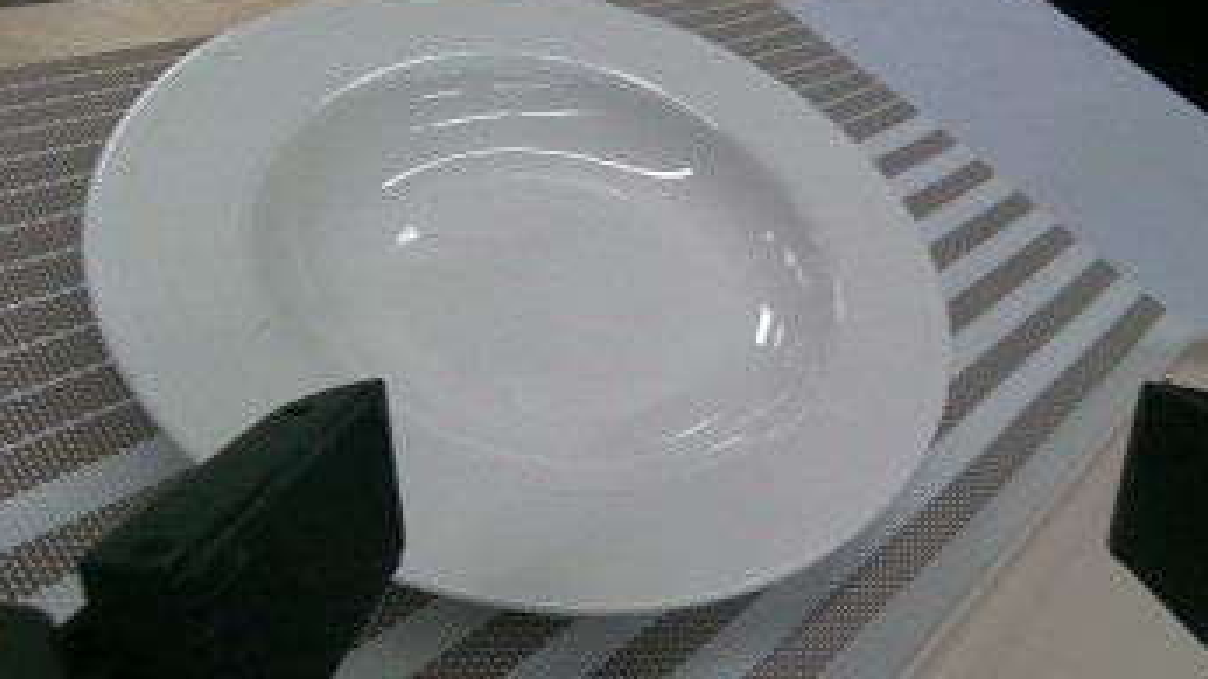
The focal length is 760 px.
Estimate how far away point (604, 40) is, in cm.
25.4
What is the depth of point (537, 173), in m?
0.244
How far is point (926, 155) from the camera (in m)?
0.331
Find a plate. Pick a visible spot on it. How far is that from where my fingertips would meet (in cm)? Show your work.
Where the fingertips would meet: at (743, 412), depth: about 11.2 cm
Plate: at (512, 278), depth: about 21.9 cm
Ahead = object depth - fingertip depth = 21.9 - 11.2 = 10.7 cm
Right of the fingertips: about -5.7 cm
Down from the fingertips: about -3.7 cm
Straight-line distance = sqrt(ahead^2 + right^2 + down^2) = sqrt(10.7^2 + (-5.7)^2 + (-3.7)^2) = 12.7 cm
